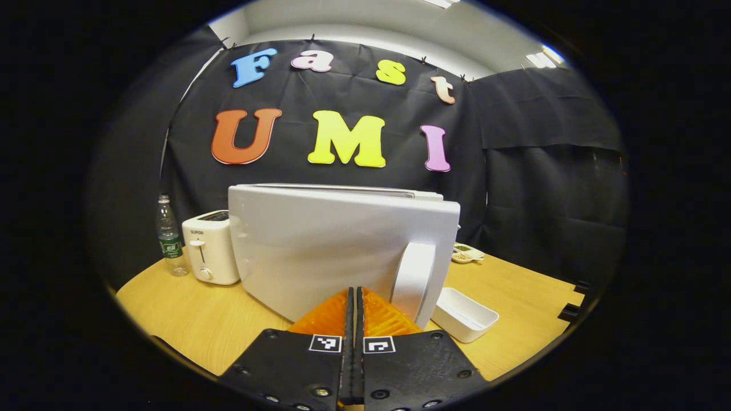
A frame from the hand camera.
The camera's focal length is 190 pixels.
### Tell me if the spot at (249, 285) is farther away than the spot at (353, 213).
yes

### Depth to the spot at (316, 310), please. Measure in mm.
102

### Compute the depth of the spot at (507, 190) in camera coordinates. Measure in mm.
849

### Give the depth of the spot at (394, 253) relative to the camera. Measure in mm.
141

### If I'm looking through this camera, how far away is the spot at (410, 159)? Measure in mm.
805

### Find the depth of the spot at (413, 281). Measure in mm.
112

